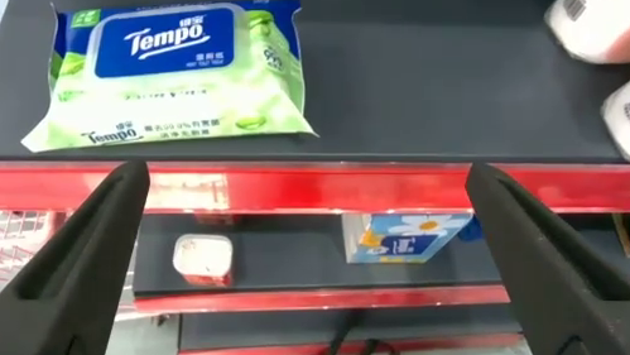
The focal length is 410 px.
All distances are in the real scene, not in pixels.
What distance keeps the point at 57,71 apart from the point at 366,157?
246 mm

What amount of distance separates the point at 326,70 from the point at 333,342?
0.944 metres

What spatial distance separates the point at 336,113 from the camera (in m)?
0.354

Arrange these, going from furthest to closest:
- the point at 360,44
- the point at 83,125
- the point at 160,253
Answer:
the point at 160,253, the point at 360,44, the point at 83,125

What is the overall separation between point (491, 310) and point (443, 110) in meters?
1.051

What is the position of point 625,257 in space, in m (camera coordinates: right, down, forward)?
(0.574, 0.148, 0.809)

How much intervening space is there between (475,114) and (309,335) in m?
0.924

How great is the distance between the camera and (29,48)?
34.1 cm

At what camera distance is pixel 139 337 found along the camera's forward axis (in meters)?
1.163

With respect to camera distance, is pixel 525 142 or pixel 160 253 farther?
pixel 160 253

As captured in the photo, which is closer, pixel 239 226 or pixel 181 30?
pixel 181 30

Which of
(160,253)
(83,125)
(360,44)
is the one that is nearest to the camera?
(83,125)

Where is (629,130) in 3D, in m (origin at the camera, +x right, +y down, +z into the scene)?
(0.248, -0.037, 0.349)

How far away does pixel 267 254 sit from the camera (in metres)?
0.743

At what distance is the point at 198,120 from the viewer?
0.286 metres

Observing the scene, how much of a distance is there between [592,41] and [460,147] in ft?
0.505

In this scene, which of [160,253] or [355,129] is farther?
[160,253]

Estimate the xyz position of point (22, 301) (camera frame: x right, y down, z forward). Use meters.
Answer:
(-0.053, 0.023, 0.070)

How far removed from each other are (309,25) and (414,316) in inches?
40.52

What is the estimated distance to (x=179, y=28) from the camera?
0.295 metres

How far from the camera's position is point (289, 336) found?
1.132 metres

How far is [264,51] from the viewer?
0.947ft

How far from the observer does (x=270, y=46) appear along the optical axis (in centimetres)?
29.6
